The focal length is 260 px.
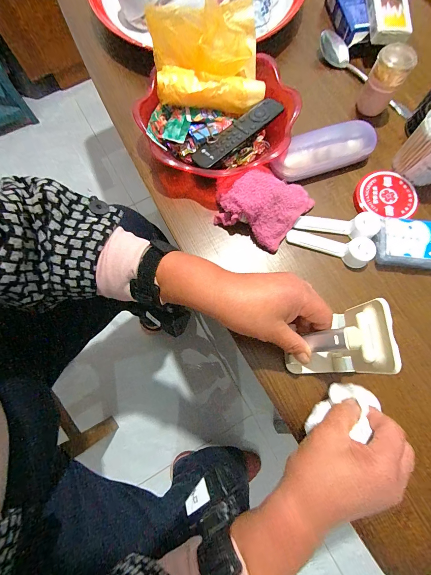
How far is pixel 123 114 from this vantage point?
0.418 m

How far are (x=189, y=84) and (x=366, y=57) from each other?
30.8 cm

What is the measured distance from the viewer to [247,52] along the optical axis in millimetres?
369

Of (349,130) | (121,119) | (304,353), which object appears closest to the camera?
(304,353)

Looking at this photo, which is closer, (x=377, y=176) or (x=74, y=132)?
(x=377, y=176)

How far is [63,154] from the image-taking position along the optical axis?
1139 millimetres

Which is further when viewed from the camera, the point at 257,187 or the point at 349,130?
the point at 349,130

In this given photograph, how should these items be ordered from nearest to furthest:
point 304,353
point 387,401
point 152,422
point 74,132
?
point 304,353 → point 387,401 → point 152,422 → point 74,132

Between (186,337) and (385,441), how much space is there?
2.080 feet

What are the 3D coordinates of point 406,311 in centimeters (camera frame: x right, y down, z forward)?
(23.9, 3.1, 33.0)

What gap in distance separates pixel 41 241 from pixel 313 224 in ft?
1.071

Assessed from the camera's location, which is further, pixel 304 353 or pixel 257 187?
pixel 257 187

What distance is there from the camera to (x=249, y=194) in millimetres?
331

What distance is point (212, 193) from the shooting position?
37.3 cm

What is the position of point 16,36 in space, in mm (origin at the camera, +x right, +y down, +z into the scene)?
(-716, -898, 976)

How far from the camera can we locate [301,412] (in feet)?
0.958

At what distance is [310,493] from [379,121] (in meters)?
0.502

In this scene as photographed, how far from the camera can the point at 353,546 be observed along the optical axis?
674 millimetres

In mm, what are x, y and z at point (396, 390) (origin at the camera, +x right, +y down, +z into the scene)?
(211, 121, 304)

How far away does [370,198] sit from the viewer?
0.364 metres

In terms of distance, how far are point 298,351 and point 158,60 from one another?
1.352 ft

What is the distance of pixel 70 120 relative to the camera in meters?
1.085
